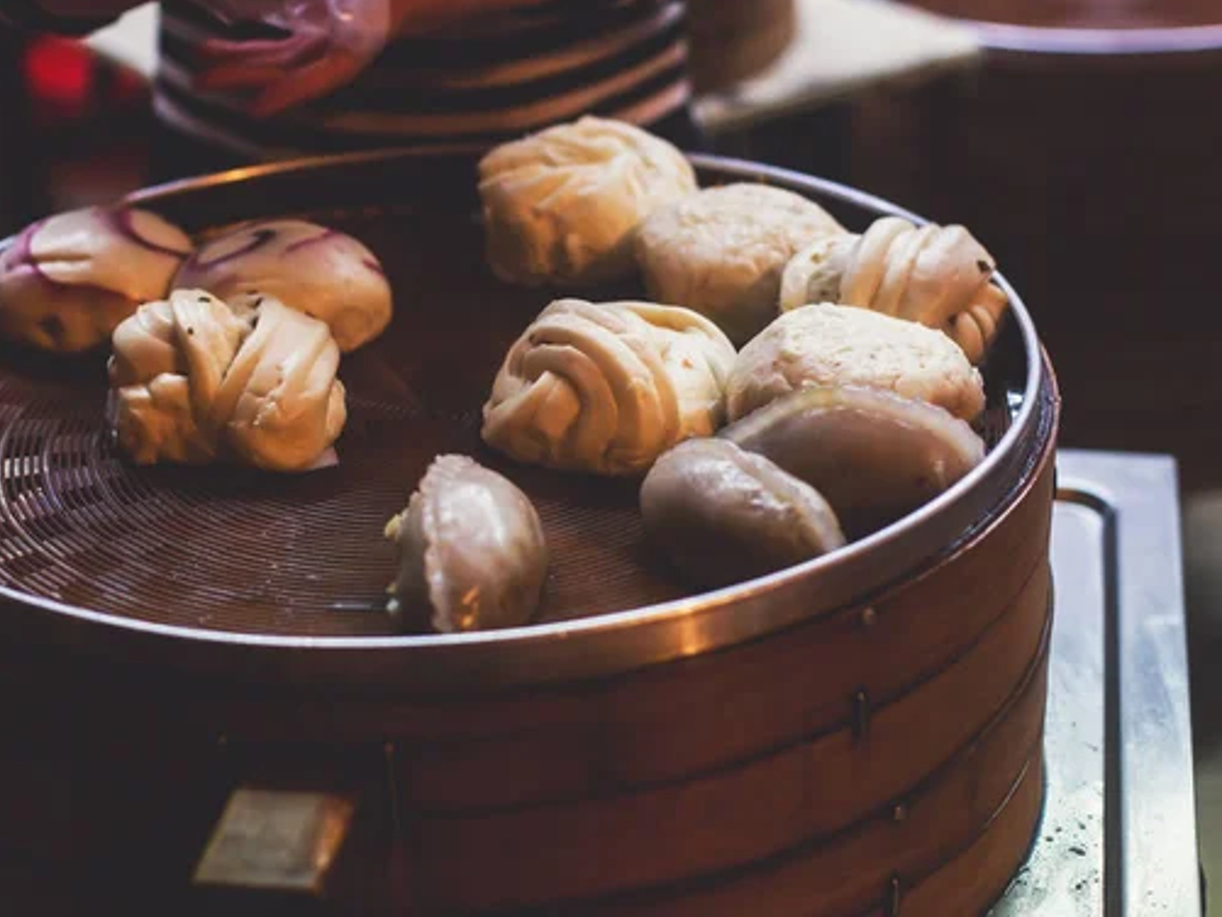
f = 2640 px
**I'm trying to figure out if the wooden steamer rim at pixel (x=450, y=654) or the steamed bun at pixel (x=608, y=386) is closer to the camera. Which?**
The wooden steamer rim

